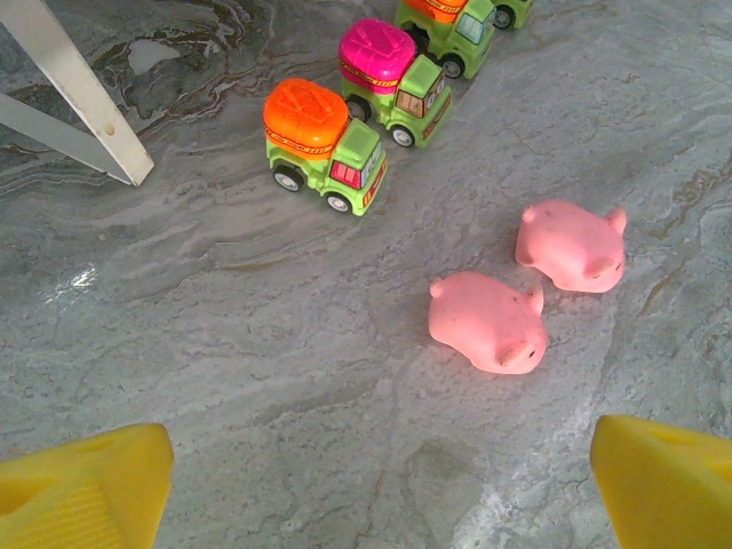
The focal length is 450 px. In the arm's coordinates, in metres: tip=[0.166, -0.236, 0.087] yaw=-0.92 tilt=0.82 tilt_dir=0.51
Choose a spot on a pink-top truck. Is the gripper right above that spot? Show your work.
Pink-top truck: pixel (392, 82)
Spot straight below the gripper: (348, 444)
Offset right in the image ≈ 0.012 m
Offset up in the image ≈ 0.137 m
Image right, in the arm's axes = (cos(yaw), sin(yaw)) = (cos(-0.92), sin(-0.92)) = (0.606, -0.796)
Image up, in the arm's axes = (-sin(yaw), cos(yaw)) = (0.796, 0.606)
Move = offset right * image right + offset up * image up = 0.012 * (0.606, -0.796) + 0.137 * (0.796, 0.606) = (0.116, 0.073) m
New position = tip + move = (0.166, -0.236) + (0.116, 0.073) = (0.282, -0.163) m
Length of the move = sqrt(0.116^2 + 0.073^2) = 0.137 m
Lined up (within 0.02 m)? 0.137 >= 0.02, so no
